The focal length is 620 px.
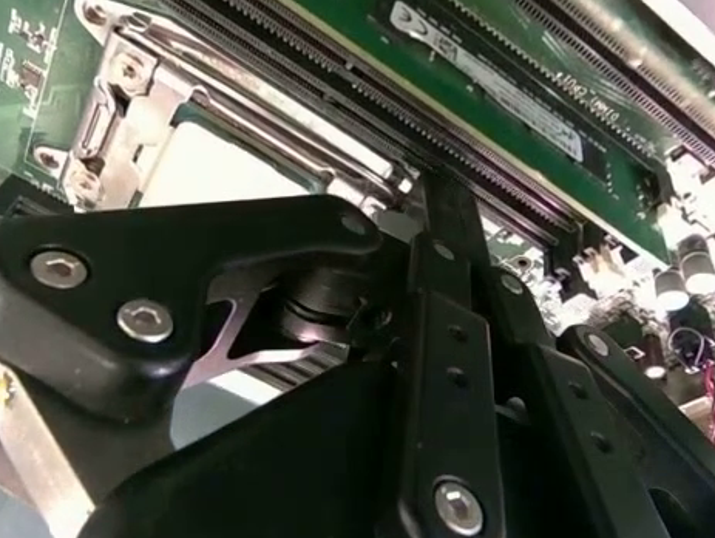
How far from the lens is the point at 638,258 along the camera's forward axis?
13.7cm

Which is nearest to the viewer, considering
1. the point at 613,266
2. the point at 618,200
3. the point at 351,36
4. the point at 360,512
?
the point at 360,512

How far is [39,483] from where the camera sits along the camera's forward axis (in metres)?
0.073

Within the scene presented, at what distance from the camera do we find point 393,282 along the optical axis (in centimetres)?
11.3

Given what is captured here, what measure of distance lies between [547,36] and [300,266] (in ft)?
0.233

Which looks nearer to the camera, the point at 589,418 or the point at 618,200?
the point at 589,418

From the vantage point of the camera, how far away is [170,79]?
0.473 ft

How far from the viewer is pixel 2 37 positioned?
6.02 inches

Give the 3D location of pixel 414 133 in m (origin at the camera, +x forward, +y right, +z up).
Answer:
(0.147, 0.014, 0.033)

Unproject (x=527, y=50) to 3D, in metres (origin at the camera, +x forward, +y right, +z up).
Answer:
(0.126, 0.036, 0.046)

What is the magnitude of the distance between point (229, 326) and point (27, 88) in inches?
4.09

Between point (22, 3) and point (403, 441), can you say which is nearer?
point (403, 441)

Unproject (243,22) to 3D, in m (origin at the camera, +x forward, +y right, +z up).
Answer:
(0.133, -0.025, 0.054)

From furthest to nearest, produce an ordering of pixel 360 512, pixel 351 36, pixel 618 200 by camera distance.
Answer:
pixel 618 200
pixel 351 36
pixel 360 512

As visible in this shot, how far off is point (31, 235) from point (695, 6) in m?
0.077

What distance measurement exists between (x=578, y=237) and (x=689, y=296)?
4.6cm

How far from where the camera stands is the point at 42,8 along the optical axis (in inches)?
5.68

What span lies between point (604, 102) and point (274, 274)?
0.274 feet

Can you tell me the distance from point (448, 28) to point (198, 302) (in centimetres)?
7.4

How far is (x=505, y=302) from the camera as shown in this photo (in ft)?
0.369

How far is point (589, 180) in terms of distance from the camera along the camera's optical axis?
0.390 ft

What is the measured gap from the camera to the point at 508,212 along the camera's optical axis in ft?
0.504

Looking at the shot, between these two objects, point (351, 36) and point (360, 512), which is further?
point (351, 36)
